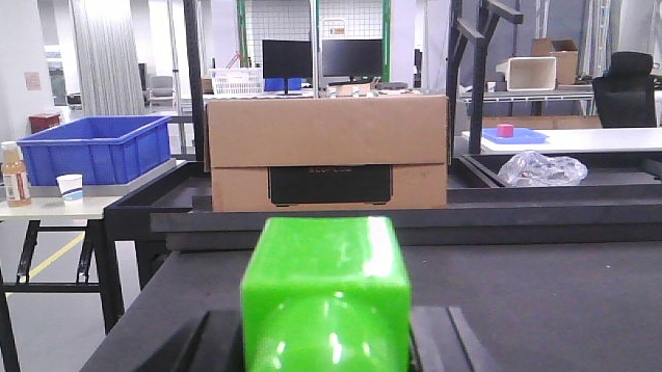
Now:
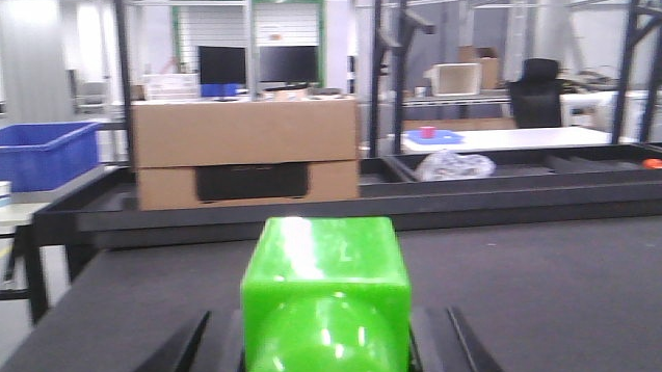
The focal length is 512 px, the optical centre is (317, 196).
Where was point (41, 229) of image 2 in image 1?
[112, 223]
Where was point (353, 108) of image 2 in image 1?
[444, 106]
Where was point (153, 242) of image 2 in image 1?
[225, 245]
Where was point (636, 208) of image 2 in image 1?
out of view
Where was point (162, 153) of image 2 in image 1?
[237, 152]
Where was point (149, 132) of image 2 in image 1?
[224, 130]
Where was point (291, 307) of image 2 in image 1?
moved
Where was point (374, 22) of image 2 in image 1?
[453, 12]
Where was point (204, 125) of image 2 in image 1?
[280, 123]
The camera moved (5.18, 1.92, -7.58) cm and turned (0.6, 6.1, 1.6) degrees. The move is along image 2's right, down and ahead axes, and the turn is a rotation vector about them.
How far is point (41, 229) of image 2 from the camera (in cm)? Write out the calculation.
Match in image 1: (112, 223)
Lens distortion: small
With the camera's turn undone = (112, 223) rotated by (-0.6, -6.1, -1.6) degrees = (46, 237)
Parallax in y = 237 − 229 = 8 px, too small to triangulate
Depth by eye ≈ 141.1 cm
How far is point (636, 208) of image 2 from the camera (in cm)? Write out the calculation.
Match in image 1: out of view, so can't triangulate
Depth by eye ≈ 117.6 cm
